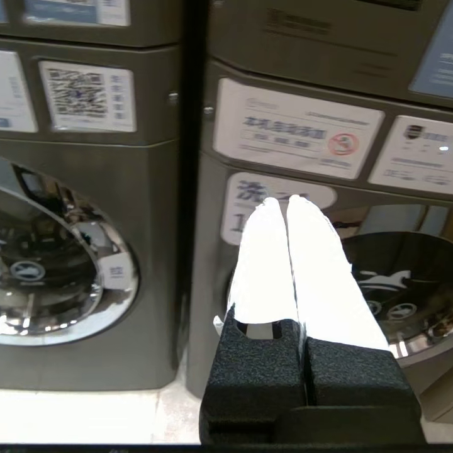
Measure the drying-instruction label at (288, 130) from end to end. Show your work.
True span ≈ 19.0 cm
Opposite edges: (218, 115), (369, 148)
Span in the image = √((369 - 218)² + (148 - 115)²) = 155 px
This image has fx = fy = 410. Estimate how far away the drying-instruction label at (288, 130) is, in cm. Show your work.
Distance from the camera = focal length · true span / span in the image = 410 · 19.0 / 155 = 50.3 cm
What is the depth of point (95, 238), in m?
0.677
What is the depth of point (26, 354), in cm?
94.3
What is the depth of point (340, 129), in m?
0.491
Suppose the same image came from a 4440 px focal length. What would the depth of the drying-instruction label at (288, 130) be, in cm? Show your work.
Distance from the camera = focal length · true span / span in the image = 4440 · 19.0 / 155 = 544.3 cm
